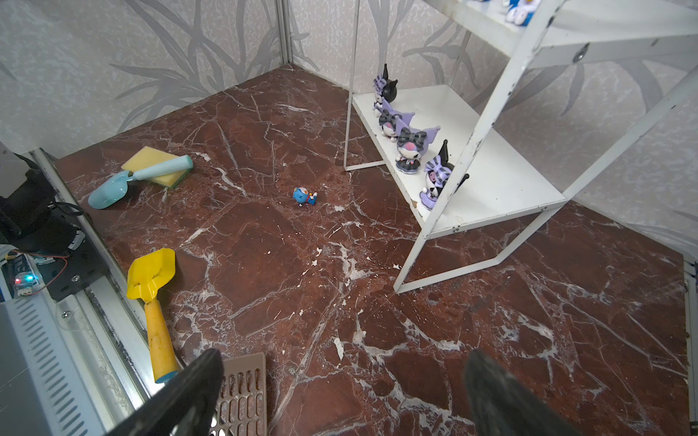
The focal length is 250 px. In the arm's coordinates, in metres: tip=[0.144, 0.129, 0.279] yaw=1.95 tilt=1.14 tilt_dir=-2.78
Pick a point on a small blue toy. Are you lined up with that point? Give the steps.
Small blue toy: at (305, 196)
Where the gripper would land if lowered straight down: (331, 407)
Gap right in the image ≈ -0.053 m
Gap up in the image ≈ 0.317 m
Image right, in the arm's axes = (cos(yaw), sin(yaw)) = (cos(1.95), sin(1.95)) = (-0.370, 0.929)
Image up, in the arm's axes = (-sin(yaw), cos(yaw)) = (-0.929, -0.370)
Move = gap right × image right + gap up × image up = -0.053 × (-0.370, 0.929) + 0.317 × (-0.929, -0.370) = (-0.275, -0.167) m
Goal = tip + move = (0.144, 0.129) + (-0.275, -0.167) = (-0.131, -0.038) m
Length of the move = √((-0.275)² + (-0.167)²) = 0.322 m
Lined up (within 0.02 m)? 0.322 ≥ 0.02, so no
